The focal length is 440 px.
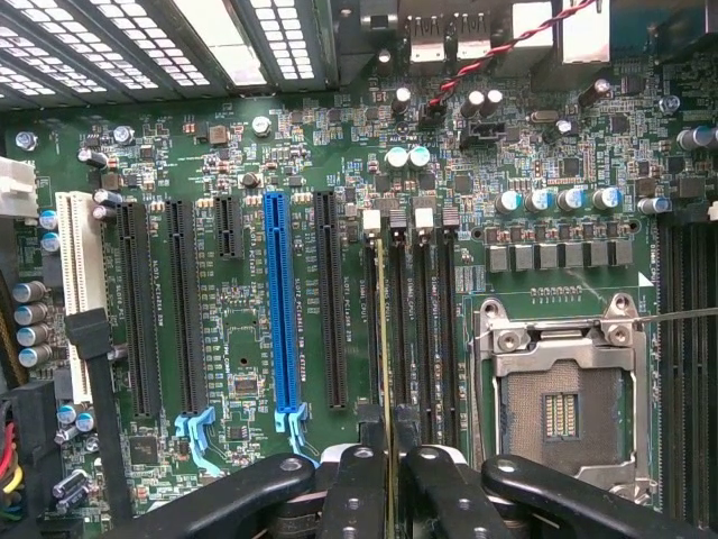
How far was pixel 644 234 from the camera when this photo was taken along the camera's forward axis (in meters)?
0.185

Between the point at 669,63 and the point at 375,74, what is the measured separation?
0.402 ft

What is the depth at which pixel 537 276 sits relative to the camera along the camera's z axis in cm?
18.6

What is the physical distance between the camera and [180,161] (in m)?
0.186

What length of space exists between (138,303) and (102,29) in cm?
10.3

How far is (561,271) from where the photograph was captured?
0.186 m

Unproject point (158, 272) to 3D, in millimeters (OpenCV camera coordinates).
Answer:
(-85, -1, 188)

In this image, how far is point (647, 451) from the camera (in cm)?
18.8

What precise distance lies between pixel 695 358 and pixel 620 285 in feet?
0.146

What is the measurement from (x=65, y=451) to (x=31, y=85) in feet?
0.495

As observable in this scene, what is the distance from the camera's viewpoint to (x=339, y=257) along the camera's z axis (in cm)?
18.2

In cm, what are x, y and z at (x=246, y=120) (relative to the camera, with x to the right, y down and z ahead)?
(-4.7, -6.5, 18.5)

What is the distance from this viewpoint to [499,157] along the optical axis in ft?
0.604

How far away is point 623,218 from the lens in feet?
0.606

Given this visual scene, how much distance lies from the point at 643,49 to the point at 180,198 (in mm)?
202

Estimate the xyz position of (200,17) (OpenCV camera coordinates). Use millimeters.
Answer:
(-45, -73, 124)

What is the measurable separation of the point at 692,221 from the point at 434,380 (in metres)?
0.118

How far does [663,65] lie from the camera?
0.182 meters
